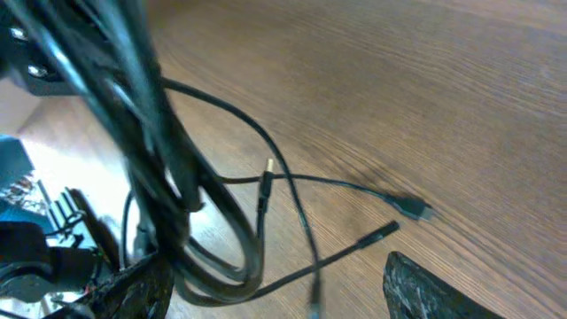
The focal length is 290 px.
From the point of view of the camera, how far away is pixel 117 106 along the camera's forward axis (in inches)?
3.11

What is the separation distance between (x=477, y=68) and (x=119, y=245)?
0.587 m

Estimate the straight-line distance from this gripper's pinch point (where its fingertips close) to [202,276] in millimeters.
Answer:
29

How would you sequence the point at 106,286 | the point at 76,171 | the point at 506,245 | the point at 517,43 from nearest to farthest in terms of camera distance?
the point at 106,286 < the point at 506,245 < the point at 517,43 < the point at 76,171

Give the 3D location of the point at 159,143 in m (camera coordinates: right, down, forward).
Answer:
(-0.035, -0.005, 0.082)

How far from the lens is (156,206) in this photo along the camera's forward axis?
0.293 ft

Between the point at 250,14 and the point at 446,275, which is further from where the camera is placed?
the point at 250,14

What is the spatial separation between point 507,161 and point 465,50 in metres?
0.154

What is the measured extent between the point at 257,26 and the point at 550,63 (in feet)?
1.404

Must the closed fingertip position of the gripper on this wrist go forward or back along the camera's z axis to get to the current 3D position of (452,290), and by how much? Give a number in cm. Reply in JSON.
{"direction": "back", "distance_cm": 2.8}

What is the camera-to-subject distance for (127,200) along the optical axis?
19.66 inches

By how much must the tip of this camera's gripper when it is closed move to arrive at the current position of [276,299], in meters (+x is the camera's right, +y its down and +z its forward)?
(-0.005, 0.135, 0.255)

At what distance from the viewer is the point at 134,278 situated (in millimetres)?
71

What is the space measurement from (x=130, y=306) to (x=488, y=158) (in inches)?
14.21

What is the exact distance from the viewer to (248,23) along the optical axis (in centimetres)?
54.2

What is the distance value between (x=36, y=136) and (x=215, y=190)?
840 millimetres

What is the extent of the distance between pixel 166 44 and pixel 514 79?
0.617 m

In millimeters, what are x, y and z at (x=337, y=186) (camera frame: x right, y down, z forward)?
(73, 35, 367)

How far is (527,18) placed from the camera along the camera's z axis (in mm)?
348

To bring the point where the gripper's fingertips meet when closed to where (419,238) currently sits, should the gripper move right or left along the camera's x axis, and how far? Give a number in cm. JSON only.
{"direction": "right", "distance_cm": 15.1}

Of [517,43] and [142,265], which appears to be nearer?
[142,265]

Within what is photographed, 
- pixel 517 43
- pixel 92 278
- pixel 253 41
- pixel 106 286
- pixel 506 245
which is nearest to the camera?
pixel 106 286

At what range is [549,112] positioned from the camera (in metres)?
0.305

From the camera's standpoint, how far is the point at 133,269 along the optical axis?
74 millimetres

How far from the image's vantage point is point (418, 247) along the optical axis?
30.9 cm

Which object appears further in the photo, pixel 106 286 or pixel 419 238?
pixel 419 238

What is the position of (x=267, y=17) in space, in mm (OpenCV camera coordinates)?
(-26, -262, 528)
